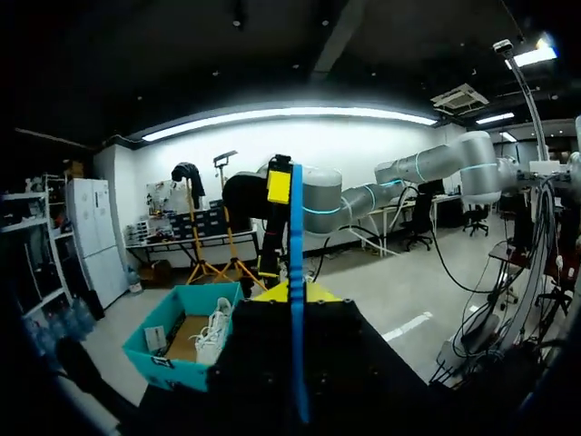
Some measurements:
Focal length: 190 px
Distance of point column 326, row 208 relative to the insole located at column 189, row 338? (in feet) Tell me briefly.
Roughly 2.0ft in a straight line.
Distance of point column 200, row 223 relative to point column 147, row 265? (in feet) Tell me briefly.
Roughly 4.5ft in a straight line.
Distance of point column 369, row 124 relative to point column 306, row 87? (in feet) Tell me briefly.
Roughly 4.8ft in a straight line.
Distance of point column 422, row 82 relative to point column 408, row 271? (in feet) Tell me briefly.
Roughly 13.3ft in a straight line.
